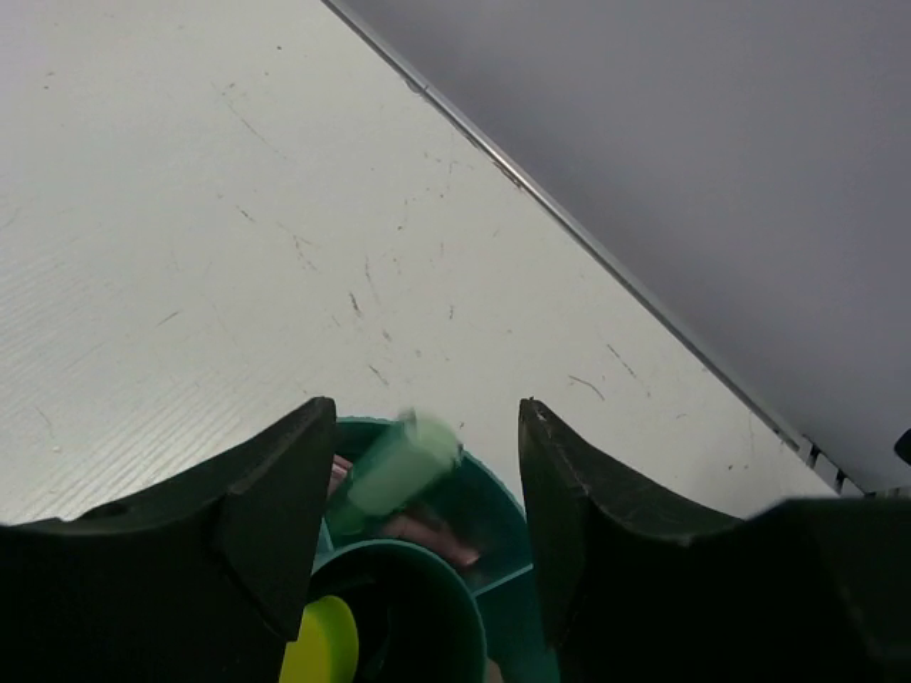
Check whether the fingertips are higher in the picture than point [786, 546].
Yes
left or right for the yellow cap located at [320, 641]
Left
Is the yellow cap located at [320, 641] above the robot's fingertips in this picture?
No
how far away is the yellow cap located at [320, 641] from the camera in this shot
14.0 centimetres
